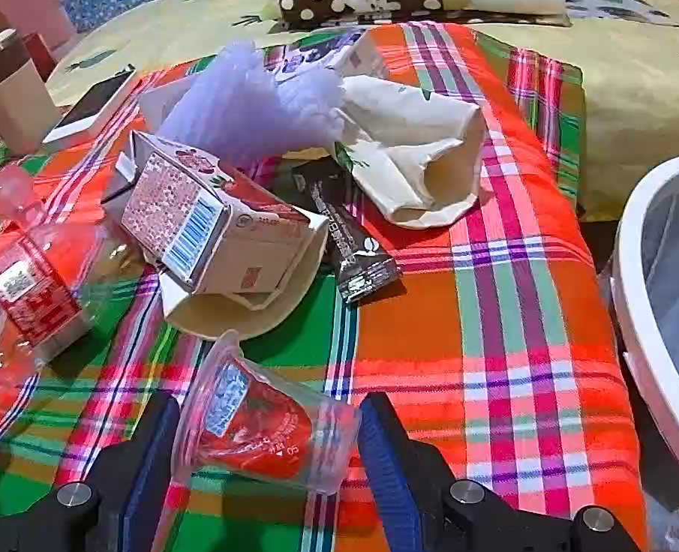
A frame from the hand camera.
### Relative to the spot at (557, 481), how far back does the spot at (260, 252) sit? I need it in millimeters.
~37 millimeters

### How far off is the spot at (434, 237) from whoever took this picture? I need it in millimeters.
~207 millimeters

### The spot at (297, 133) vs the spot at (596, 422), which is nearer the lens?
The spot at (596, 422)

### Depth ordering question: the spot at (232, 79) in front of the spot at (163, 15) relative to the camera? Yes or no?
Yes

